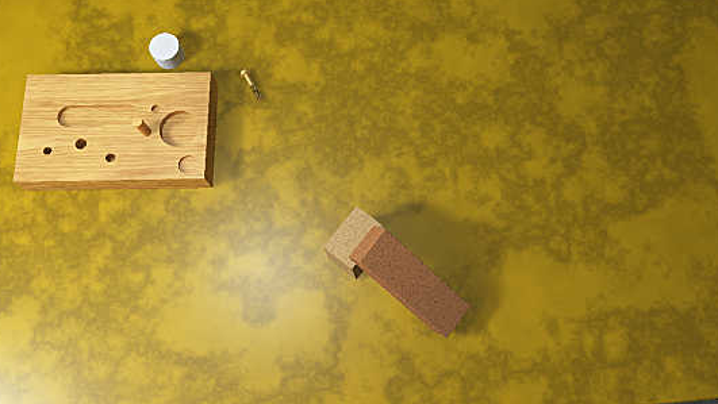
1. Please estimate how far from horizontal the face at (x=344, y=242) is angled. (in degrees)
about 0 degrees
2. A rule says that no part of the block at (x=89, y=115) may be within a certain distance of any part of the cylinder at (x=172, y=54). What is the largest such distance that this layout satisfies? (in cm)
about 2 cm
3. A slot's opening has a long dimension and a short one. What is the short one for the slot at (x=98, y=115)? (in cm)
about 3 cm
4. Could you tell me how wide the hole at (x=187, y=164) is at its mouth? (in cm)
about 2 cm
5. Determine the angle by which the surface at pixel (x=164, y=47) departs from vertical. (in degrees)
about 90 degrees
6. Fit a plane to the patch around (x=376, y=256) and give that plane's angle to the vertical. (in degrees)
about 59 degrees
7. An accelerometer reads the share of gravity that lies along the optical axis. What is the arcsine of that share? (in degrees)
about 74 degrees
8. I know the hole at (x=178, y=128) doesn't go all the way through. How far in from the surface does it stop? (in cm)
about 1 cm
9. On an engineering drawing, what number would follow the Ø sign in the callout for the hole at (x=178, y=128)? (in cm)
about 4 cm
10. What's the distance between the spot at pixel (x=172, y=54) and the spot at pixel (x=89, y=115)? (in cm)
about 12 cm
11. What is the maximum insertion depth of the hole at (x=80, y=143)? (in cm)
about 2 cm
